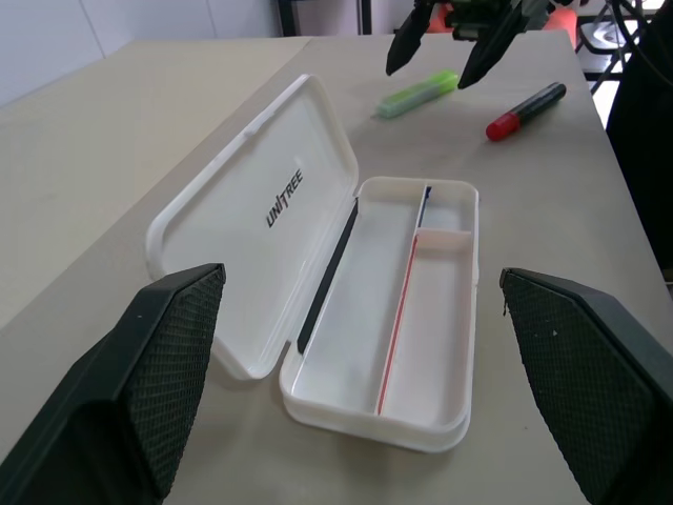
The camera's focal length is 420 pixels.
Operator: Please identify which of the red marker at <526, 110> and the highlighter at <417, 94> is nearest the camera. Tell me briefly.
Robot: The red marker.
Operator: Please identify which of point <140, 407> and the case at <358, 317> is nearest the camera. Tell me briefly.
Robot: Point <140, 407>.
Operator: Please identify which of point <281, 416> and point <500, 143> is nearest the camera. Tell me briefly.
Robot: Point <281, 416>.
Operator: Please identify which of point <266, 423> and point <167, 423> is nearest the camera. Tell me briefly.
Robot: Point <167, 423>.
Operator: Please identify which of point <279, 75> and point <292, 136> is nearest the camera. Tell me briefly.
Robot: Point <292, 136>.
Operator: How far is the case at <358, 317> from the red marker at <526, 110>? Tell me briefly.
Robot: Looks like 0.270 metres.
